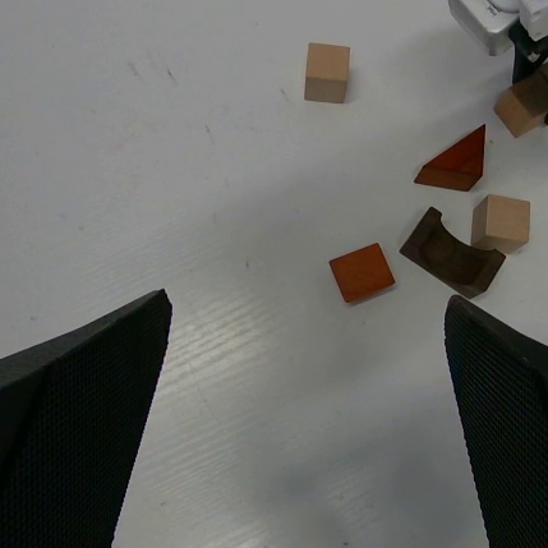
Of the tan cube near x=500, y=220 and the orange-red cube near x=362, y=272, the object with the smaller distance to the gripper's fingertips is the orange-red cube.
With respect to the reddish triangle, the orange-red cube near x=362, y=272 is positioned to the left in the frame.
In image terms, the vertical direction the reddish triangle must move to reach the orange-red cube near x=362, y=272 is down.
